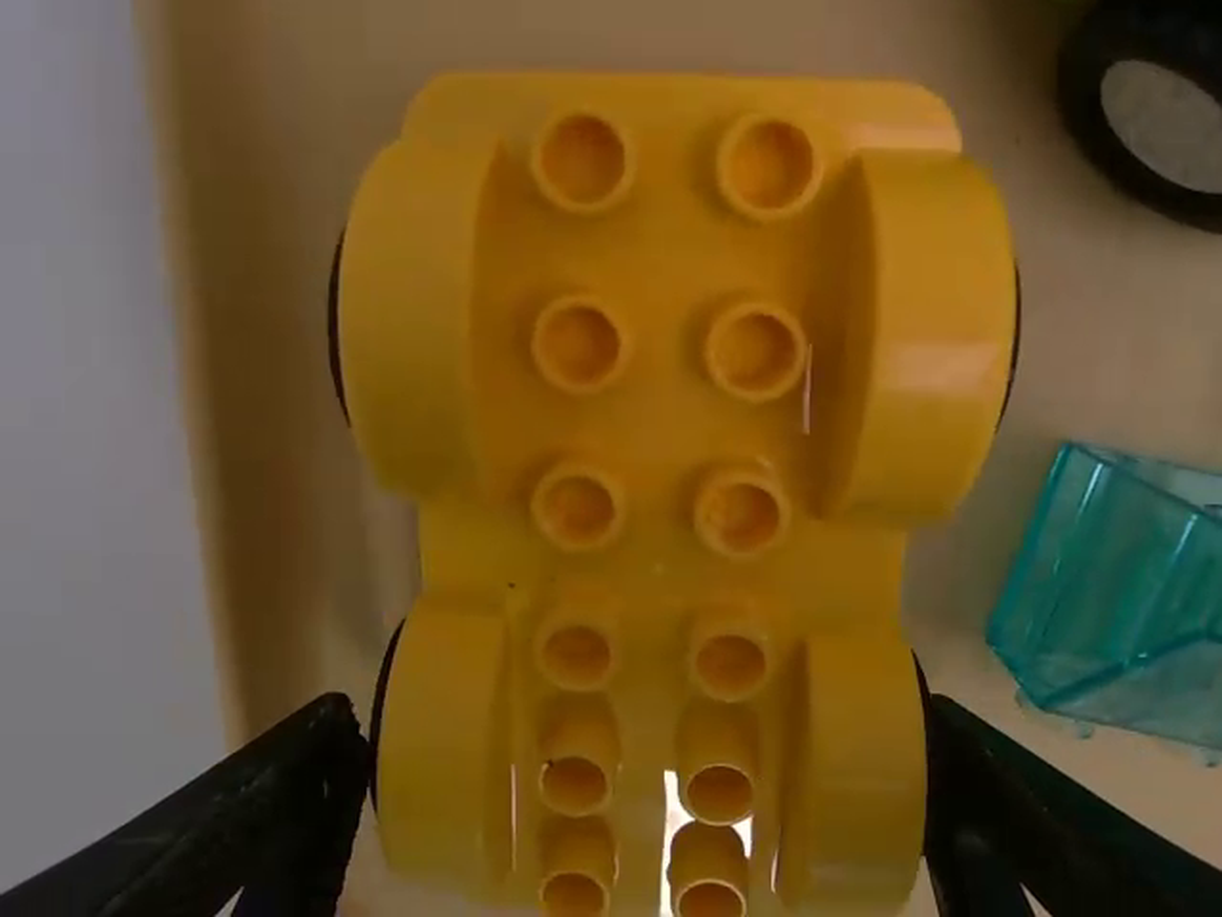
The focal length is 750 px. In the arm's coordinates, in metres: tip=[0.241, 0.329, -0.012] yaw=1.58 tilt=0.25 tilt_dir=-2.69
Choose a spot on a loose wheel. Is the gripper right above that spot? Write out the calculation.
Loose wheel: at (1087, 104)
Where the gripper would land: (631, 736)
Error right in the image ≈ 0.048 m
Error up in the image ≈ 0.075 m
Image right, in the arm's axes = (cos(yaw), sin(yaw)) = (cos(1.58), sin(1.58)) = (-0.009, 1.000)
Image up, in the arm's axes = (-sin(yaw), cos(yaw)) = (-1.000, -0.009)
Move = error right × image right + error up × image up = 0.048 × (-0.009, 1.000) + 0.075 × (-1.000, -0.009) = (-0.075, 0.047) m
Goal = tip + move = (0.241, 0.329) + (-0.075, 0.047) = (0.166, 0.376) m
Length of the move = √((-0.075)² + 0.047²) = 0.089 m
Lined up (within 0.02 m)? 0.089 ≥ 0.02, so no
